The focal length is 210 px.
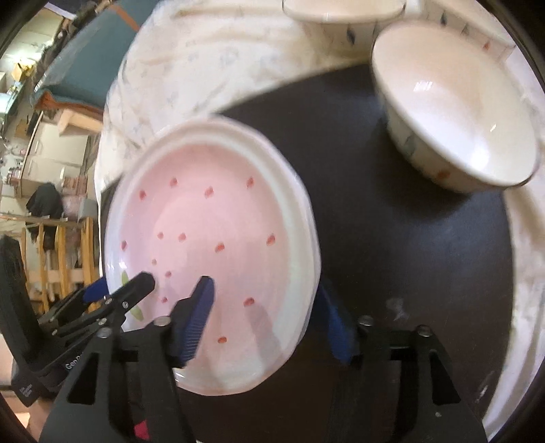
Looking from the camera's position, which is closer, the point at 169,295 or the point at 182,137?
the point at 182,137

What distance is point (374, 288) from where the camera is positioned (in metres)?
0.115

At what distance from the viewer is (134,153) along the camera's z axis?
24.3 cm

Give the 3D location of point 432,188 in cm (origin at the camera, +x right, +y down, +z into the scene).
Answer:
(11.0, -2.5, 10.2)

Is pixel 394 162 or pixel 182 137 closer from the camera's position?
pixel 394 162

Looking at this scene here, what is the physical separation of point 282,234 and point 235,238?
0.126 ft

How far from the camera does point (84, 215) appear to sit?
3.734 ft

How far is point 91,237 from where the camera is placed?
1052 millimetres

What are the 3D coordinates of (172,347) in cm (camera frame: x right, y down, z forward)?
(-3.4, 4.5, 6.3)

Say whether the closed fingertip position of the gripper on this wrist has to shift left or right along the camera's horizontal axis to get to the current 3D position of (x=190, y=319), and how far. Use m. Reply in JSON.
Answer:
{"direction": "left", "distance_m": 0.032}

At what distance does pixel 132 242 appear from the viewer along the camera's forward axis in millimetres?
176

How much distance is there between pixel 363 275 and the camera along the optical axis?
119 millimetres

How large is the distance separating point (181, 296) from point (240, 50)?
27.0 centimetres

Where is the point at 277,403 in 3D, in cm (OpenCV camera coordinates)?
(1.2, 15.3, 13.3)

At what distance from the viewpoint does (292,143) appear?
147mm

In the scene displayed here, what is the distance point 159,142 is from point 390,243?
18.6cm

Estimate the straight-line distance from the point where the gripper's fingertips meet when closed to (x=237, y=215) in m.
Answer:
0.048

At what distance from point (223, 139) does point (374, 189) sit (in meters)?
0.102

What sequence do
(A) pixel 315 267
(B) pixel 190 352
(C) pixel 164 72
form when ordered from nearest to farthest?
1. (B) pixel 190 352
2. (A) pixel 315 267
3. (C) pixel 164 72

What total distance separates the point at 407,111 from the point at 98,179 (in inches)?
17.13

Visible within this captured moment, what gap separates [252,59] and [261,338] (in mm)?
255

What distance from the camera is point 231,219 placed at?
13.9 centimetres

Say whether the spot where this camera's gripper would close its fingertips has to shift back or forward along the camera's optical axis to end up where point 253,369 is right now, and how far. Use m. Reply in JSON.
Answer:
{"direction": "back", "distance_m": 0.029}

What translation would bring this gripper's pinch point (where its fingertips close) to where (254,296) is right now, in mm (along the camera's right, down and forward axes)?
(-7, 7, -2)

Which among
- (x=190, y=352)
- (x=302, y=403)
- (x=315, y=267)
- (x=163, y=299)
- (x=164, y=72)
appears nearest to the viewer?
(x=190, y=352)

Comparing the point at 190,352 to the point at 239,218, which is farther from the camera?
the point at 239,218

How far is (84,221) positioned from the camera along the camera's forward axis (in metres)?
1.063
